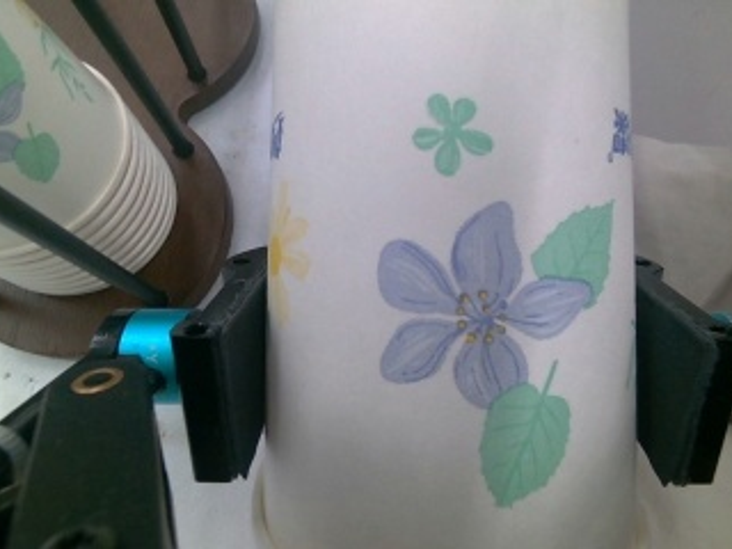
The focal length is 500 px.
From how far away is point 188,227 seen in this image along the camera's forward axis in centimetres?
19.7

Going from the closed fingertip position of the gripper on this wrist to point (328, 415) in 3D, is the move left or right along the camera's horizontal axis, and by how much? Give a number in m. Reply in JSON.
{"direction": "left", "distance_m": 0.022}

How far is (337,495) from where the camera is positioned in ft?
0.24

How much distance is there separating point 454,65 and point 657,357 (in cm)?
5.7

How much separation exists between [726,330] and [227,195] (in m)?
0.18

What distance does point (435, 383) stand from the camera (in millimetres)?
69

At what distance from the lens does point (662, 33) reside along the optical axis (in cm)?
94.0

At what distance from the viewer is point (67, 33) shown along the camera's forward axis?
22.8cm

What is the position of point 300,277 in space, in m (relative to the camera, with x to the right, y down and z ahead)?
(-0.010, 0.000, 0.076)

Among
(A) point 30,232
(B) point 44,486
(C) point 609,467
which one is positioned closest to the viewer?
(B) point 44,486

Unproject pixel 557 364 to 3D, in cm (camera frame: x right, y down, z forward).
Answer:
(2.7, 1.3, 6.9)

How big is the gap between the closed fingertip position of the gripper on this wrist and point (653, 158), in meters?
0.33

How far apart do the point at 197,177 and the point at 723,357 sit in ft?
0.62

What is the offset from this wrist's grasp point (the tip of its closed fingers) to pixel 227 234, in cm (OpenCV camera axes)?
(-7.1, -2.2, 9.0)

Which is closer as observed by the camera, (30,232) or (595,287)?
(595,287)

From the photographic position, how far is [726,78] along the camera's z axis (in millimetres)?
904

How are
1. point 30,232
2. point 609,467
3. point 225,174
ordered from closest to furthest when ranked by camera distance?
point 609,467, point 30,232, point 225,174

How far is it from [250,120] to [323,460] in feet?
0.61

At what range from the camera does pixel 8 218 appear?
0.354ft

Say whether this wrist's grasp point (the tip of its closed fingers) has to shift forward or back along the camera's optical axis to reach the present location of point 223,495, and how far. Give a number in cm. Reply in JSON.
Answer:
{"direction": "forward", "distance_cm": 6.3}

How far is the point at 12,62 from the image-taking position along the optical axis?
0.12m

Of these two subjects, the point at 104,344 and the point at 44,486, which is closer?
the point at 44,486

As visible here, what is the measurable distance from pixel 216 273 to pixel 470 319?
0.15 meters

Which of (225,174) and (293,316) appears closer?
(293,316)

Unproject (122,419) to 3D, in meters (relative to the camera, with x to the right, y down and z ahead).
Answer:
(-0.030, 0.018, 0.062)

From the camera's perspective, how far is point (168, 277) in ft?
0.62
